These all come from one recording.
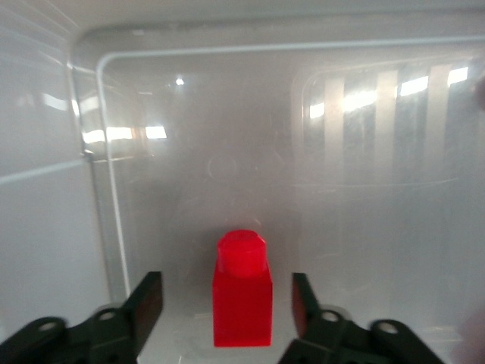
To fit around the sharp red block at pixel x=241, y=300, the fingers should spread 3.1 centimeters.
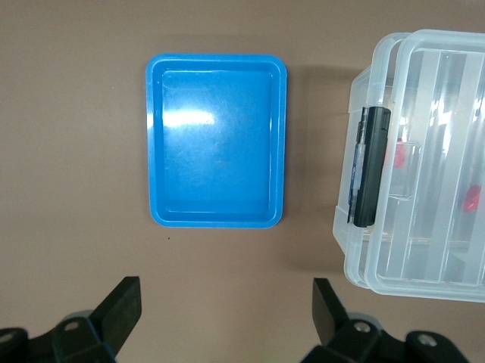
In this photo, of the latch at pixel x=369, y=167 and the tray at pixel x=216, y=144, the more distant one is the tray.
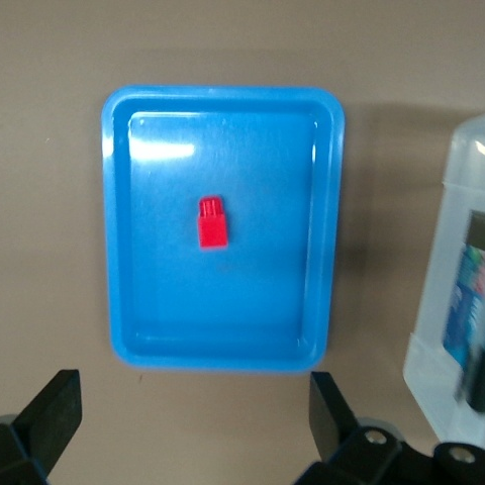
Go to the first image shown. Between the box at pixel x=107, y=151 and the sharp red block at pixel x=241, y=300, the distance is 11.4 centimeters.
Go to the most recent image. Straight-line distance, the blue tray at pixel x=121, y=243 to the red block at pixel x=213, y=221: 11.4 centimeters.
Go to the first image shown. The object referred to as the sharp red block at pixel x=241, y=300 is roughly 6.1 centimeters long.
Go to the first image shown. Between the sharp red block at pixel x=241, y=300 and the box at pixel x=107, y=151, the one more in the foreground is the sharp red block.
